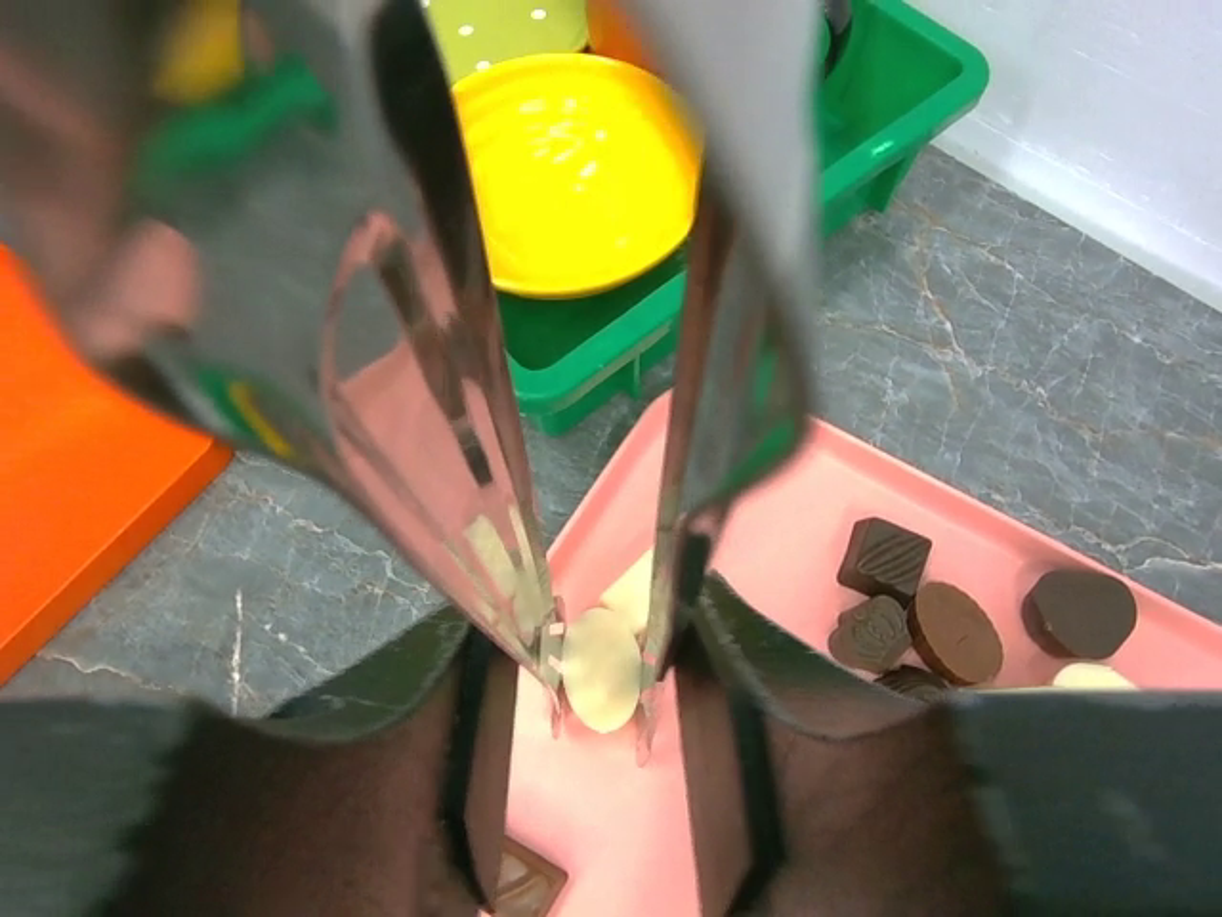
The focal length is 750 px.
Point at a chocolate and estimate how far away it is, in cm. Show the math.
Pixel: (1079, 612)
Endpoints: (1078, 570), (1078, 658)
Size in the image = 658 - 570 = 88 px
Physical size ≈ 3.0 cm
Depth = focal length × physical size / size in the image = 750 × 3.0 / 88 = 25.6 cm
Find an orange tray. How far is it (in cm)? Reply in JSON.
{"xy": [100, 472], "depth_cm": 30.4}
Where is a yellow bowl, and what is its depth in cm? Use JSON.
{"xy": [583, 148], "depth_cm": 30.9}
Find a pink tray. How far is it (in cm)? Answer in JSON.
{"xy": [604, 816], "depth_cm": 24.7}
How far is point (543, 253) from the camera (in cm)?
29.1
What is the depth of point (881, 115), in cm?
33.4
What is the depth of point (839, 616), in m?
0.270
